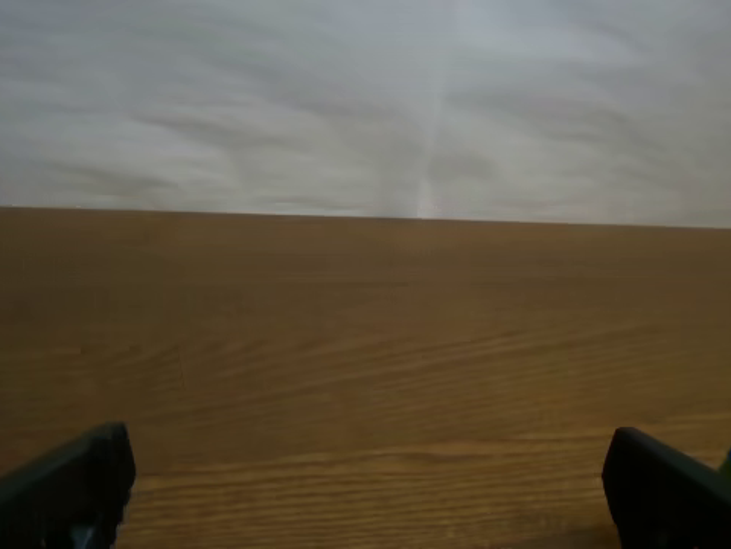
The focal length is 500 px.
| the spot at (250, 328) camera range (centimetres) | 42 |
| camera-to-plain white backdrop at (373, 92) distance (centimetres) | 59 |
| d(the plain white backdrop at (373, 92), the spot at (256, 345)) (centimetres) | 35 |
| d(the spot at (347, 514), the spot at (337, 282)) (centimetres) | 26 |
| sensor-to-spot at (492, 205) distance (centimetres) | 70 |
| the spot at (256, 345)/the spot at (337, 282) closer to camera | spot at (256, 345) |
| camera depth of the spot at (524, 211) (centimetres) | 72 |
